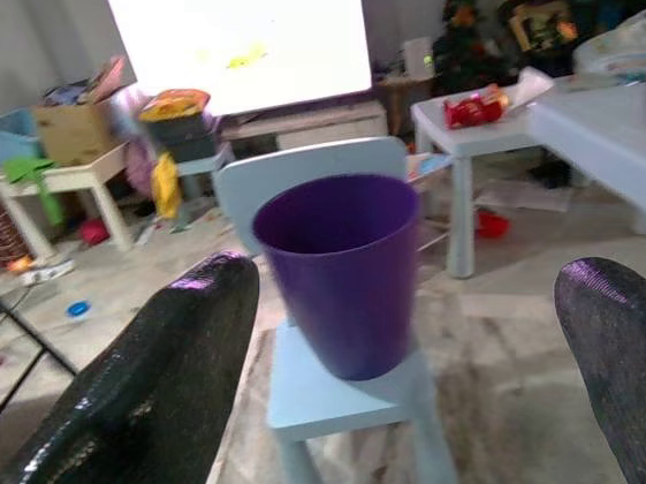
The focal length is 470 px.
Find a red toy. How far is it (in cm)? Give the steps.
Position in the image: (485, 107)
Edge pixels: (444, 118), (508, 98)
Size in pixels = √((508 - 444)² + (118 - 98)²) = 67 px
Physical size ≈ 18.9 cm
Depth = focal length · physical size / size in pixels = 470 · 18.9 / 67 = 132.6 cm
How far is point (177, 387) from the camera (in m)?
0.07
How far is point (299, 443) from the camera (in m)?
0.81
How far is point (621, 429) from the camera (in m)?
0.08
